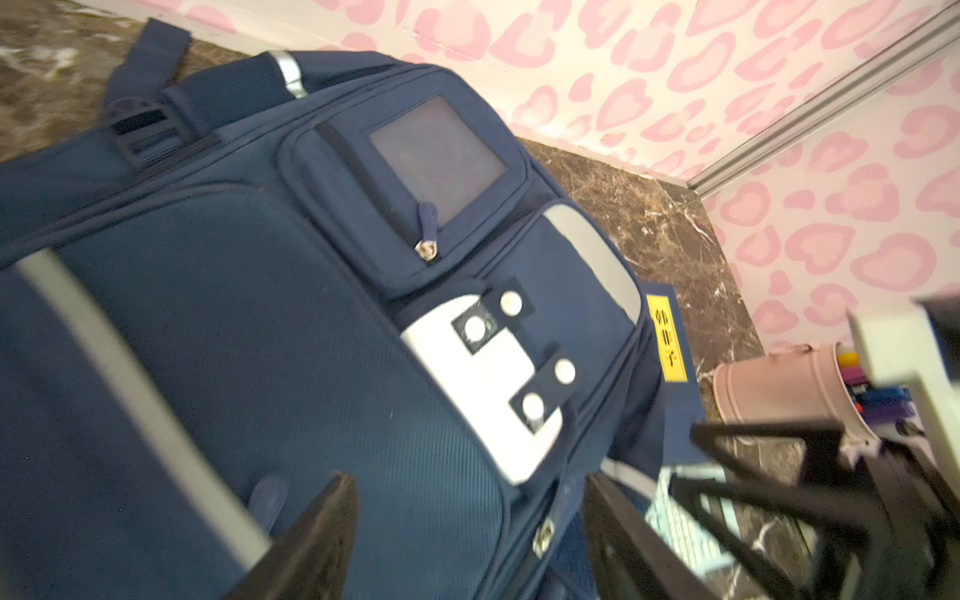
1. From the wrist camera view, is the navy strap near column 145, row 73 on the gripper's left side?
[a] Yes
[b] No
[a]
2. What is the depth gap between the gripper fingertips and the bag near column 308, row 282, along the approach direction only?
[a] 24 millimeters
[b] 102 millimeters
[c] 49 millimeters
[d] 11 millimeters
[b]
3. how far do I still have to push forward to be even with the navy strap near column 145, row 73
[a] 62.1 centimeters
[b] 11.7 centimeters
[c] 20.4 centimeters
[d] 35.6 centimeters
[c]
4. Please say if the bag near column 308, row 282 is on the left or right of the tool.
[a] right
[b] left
[b]
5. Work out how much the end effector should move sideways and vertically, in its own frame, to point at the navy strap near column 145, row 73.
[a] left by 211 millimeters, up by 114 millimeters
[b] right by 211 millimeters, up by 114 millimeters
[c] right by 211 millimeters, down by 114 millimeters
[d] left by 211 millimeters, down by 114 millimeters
[a]
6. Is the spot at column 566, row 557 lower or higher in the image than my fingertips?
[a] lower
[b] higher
[a]
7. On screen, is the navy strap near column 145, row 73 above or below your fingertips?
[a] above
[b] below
[a]
